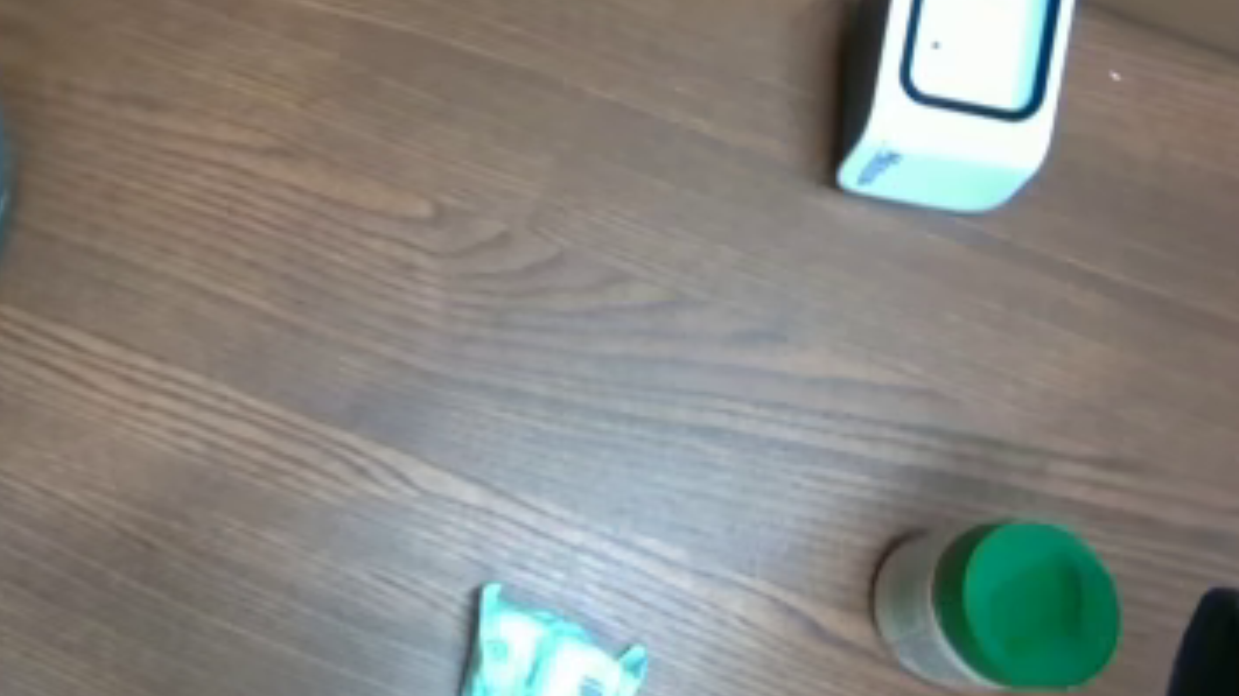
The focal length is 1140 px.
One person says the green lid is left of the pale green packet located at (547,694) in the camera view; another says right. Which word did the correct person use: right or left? right
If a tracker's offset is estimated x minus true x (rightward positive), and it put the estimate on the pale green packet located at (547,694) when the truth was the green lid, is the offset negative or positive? negative
